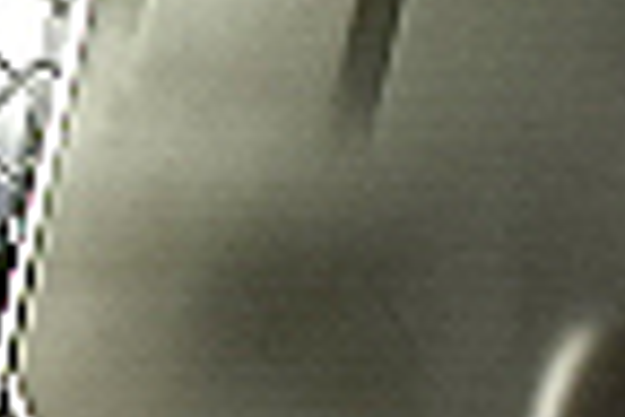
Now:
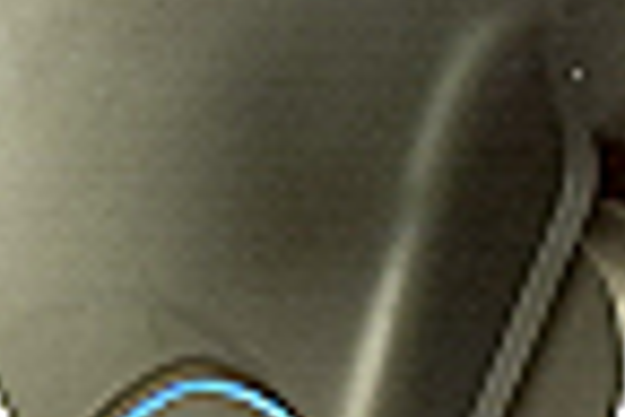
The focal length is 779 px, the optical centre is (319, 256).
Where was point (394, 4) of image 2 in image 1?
[503, 325]
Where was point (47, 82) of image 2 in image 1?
[209, 408]
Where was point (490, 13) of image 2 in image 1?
[584, 327]
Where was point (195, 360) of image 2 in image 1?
out of view
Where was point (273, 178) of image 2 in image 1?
out of view
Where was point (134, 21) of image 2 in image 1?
[285, 352]
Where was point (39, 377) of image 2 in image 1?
out of view
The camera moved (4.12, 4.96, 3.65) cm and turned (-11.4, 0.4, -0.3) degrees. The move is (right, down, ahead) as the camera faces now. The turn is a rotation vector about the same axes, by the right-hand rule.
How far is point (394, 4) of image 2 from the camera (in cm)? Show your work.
In image 1: (503, 325)
Lens distortion: small
With the camera's turn undone = (503, 325) rotated by (11.4, -0.4, 0.3) degrees = (498, 170)
Parallax in y = 170 − 4 = 166 px
Pixels from centre = 170 − 256 = -86 px
Depth = (focal length × move down − pixels from centre × move ahead) / parallax = (779 × 4.96 − (-86) × 3.65) / 166 = (3863.84 − (-313.9)) / 166 = 4177.74 / 166 = 25.2 cm
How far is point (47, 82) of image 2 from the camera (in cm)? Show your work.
In image 1: (209, 408)
Lens distortion: small
With the camera's turn undone = (209, 408) rotated by (11.4, -0.4, 0.3) degrees = (205, 251)
Parallax in y = 251 − 82 = 169 px
Pixels from centre = 251 − 256 = -5 px
Depth = (focal length × move down − pixels from centre × move ahead) / parallax = (779 × 4.96 − (-5) × 3.65) / 169 = (3863.84 − (-18.25)) / 169 = 3882.09 / 169 = 23.0 cm
